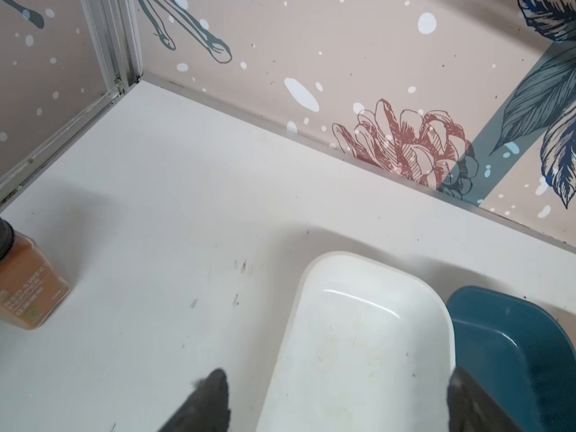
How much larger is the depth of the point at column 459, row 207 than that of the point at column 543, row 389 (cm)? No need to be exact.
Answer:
17 cm
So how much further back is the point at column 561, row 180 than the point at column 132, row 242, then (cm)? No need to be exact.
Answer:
9 cm
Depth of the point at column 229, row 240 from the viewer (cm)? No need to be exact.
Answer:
37 cm
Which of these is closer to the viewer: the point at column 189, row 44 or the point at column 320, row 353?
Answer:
the point at column 320, row 353
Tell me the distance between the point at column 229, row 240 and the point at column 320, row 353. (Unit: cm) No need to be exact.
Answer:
16 cm
